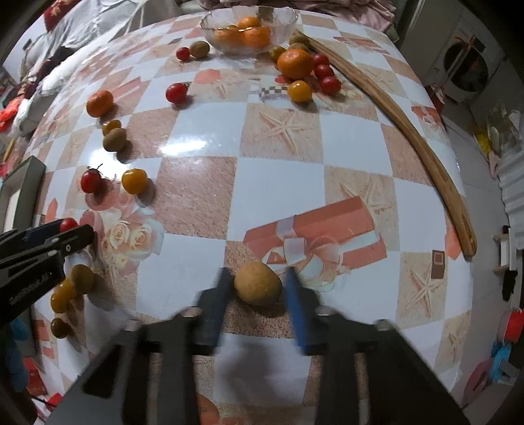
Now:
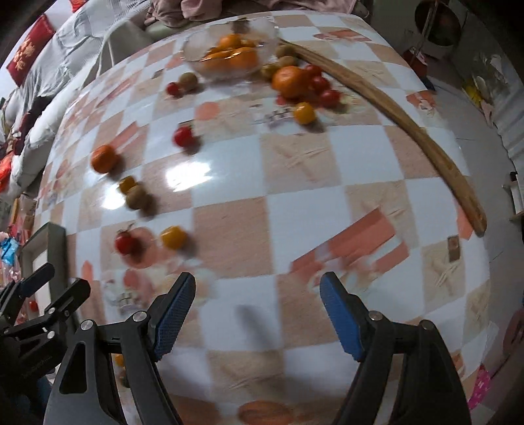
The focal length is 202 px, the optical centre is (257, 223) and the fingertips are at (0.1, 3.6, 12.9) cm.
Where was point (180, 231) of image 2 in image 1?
[141, 175]
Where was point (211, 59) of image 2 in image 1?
[223, 29]
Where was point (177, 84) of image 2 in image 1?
[189, 50]
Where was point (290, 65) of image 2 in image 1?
[297, 49]
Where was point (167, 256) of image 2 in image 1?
[125, 200]
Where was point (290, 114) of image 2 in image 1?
[285, 91]
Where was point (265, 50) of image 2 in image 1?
[279, 34]
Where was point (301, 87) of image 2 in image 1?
[303, 70]
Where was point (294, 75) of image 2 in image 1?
[299, 57]
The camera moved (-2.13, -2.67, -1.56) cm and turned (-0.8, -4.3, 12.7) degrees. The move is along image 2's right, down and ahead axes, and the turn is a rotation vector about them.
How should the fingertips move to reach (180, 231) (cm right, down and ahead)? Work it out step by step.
Same point in image 1: (141, 175)
Lens distortion: too large to triangulate
Depth by eye: about 15.5 cm
Right of the camera: about -6.2 cm
Down from the camera: about 0.7 cm
From the fingertips = (right, down, depth) - fingertips = (-6.2, 0.7, 15.5) - (0.1, 3.6, 12.9) = (-6.3, -2.9, 2.6) cm
Between the fingers? no
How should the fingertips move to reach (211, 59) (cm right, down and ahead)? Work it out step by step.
Same point in image 1: (223, 29)
Lens distortion: too large to triangulate
Depth by eye: about 15.4 cm
Right of the camera: about -4.8 cm
Down from the camera: about -17.1 cm
From the fingertips = (right, down, depth) - fingertips = (-4.8, -17.1, 15.4) - (0.1, 3.6, 12.9) = (-4.9, -20.7, 2.5) cm
Between the fingers? no
